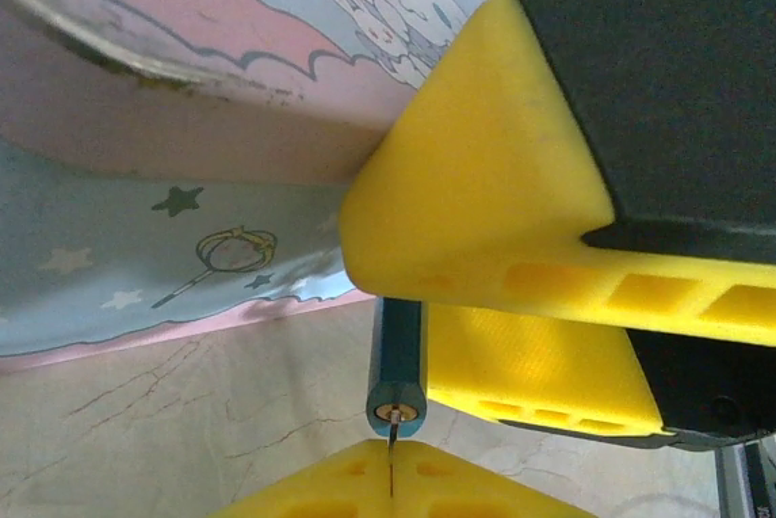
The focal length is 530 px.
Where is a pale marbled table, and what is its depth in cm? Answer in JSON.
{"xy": [126, 446], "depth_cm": 9.9}
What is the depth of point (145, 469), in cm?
9.9
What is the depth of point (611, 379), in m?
0.114
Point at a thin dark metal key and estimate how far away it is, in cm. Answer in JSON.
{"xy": [392, 441], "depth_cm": 9.0}
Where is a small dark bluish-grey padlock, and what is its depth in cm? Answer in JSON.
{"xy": [398, 357], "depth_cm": 10.1}
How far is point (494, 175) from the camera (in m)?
0.057
